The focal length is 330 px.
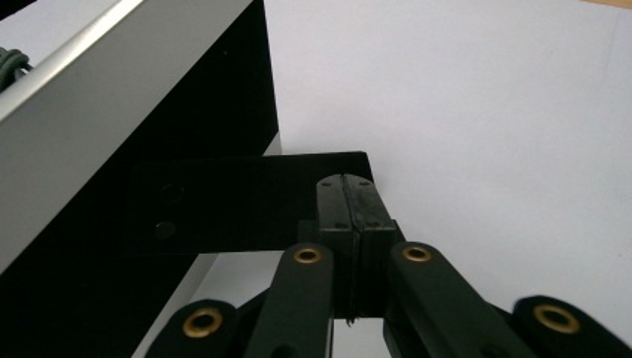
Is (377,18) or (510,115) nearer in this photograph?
(510,115)

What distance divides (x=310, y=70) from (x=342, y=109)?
0.197 ft

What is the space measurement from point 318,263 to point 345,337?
0.129m

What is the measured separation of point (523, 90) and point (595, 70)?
5.6 cm

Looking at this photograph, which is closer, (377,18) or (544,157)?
(544,157)

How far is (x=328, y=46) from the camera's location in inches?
12.33

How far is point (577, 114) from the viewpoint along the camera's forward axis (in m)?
0.229

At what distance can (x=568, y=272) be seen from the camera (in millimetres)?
176

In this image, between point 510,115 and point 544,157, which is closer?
point 544,157

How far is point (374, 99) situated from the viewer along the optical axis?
0.873ft

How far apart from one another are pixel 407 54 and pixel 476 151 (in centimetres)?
11.6

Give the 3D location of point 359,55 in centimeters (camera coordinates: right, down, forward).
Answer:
(4.1, -11.3, 29.8)

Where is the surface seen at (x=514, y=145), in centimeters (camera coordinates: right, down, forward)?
(13.8, -2.3, 22.3)

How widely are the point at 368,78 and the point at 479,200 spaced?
0.138m

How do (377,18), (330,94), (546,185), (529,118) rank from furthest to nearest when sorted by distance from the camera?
1. (377,18)
2. (330,94)
3. (529,118)
4. (546,185)

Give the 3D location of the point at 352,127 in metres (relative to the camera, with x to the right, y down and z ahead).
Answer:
(0.029, -0.040, 0.254)

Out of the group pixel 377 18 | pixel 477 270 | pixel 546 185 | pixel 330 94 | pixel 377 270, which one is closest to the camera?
pixel 377 270

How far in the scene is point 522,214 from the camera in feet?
0.646

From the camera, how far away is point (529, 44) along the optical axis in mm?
272

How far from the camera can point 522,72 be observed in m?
0.257

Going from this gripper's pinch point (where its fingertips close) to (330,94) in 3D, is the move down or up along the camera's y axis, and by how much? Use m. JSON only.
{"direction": "up", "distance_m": 0.078}

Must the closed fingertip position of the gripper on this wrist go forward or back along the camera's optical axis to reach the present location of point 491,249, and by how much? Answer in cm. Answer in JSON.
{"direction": "forward", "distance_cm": 7.6}

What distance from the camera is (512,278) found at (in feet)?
0.587

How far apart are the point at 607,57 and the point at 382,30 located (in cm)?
18.1

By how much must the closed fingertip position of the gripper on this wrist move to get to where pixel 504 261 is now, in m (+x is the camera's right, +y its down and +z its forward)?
(0.099, 0.041, 0.072)

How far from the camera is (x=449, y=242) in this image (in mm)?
195

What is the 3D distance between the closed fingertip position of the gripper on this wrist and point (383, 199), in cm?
11.1
